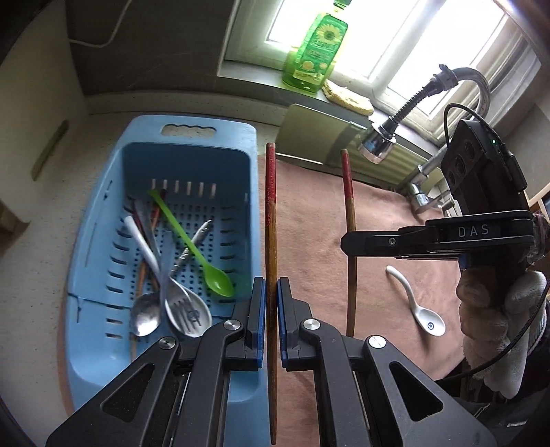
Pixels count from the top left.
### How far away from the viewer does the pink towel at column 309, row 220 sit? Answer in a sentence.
The camera sees the pink towel at column 309, row 220 at a depth of 287 millimeters.

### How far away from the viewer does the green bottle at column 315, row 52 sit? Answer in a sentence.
The camera sees the green bottle at column 315, row 52 at a depth of 284 millimeters.

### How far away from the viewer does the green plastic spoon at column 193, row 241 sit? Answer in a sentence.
The camera sees the green plastic spoon at column 193, row 241 at a depth of 244 millimeters.

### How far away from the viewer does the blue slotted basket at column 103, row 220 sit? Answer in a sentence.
The camera sees the blue slotted basket at column 103, row 220 at a depth of 178 millimeters.

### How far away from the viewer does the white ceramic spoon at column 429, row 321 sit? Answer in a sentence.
The camera sees the white ceramic spoon at column 429, row 321 at a depth of 262 millimeters.

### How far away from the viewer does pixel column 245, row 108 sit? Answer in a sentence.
The camera sees pixel column 245, row 108 at a depth of 370 millimeters.

